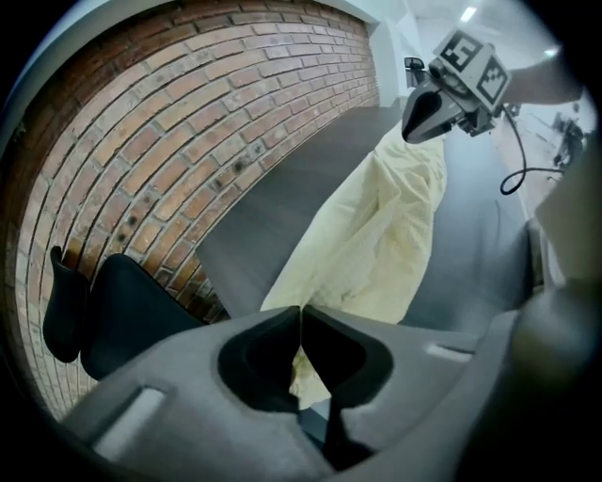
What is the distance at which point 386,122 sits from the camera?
18.78 inches

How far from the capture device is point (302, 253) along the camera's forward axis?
26.5cm

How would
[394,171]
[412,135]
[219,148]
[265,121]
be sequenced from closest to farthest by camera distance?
1. [412,135]
2. [394,171]
3. [219,148]
4. [265,121]

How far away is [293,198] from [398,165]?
0.298 m

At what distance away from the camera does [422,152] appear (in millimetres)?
308

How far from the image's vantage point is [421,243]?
199 mm

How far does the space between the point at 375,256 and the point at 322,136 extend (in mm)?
590

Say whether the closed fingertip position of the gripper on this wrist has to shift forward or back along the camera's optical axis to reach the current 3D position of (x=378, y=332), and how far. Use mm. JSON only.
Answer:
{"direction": "back", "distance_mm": 50}

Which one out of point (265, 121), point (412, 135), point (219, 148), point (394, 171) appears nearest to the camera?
point (412, 135)

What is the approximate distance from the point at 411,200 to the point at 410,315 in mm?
211

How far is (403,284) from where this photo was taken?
0.590 ft

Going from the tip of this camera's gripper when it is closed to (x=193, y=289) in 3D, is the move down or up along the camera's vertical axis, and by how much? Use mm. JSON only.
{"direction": "down", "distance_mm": 145}

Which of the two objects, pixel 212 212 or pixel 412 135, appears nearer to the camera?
pixel 412 135

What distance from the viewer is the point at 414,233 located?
209mm

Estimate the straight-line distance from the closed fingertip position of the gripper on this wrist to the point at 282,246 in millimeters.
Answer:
200

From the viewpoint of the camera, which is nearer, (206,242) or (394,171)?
(394,171)

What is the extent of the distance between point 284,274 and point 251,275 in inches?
3.33

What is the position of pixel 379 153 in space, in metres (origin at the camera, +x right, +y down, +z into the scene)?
(0.234, -0.251, 0.359)

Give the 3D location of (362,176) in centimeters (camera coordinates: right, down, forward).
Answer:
(15.4, -15.4, 32.6)

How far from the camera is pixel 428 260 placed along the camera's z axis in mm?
186

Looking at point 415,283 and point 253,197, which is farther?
point 253,197

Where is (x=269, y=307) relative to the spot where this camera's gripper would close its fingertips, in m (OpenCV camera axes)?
(-0.062, 0.065, 0.114)

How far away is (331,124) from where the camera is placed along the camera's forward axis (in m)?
0.608

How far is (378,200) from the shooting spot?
272mm

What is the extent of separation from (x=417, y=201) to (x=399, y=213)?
5.3 cm

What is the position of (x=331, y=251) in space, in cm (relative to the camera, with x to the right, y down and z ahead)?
(5.4, 2.5, 24.8)

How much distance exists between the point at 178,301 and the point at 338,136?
77.8 centimetres
